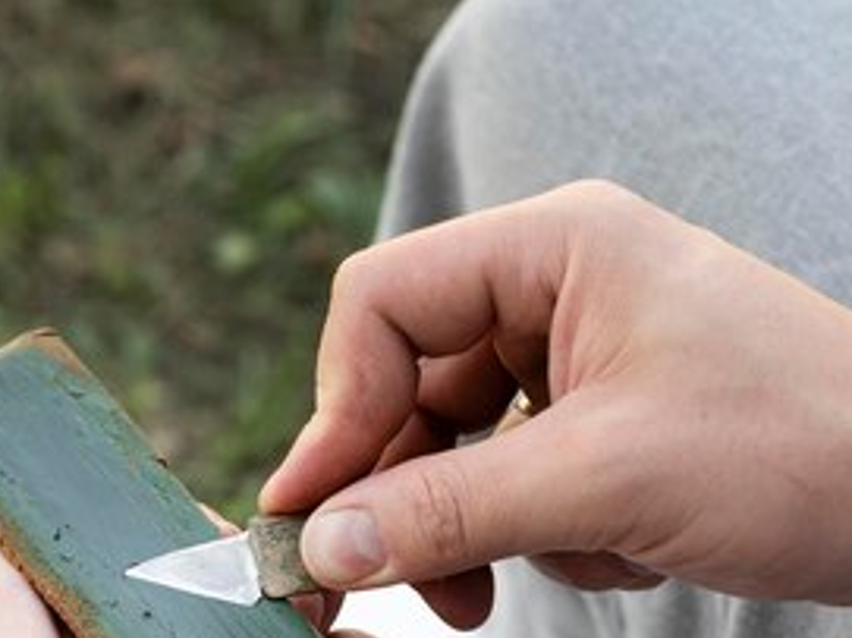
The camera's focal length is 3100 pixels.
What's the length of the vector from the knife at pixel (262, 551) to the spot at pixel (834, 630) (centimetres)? approx. 11.4 centimetres
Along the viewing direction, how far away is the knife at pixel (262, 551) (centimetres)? approx. 61.9 centimetres
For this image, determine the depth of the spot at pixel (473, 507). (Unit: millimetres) approx. 574 millimetres
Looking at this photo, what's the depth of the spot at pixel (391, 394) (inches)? approx. 24.1 inches
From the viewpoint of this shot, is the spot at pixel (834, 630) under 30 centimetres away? no
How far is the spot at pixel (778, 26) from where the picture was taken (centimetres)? approx. 66.4 centimetres
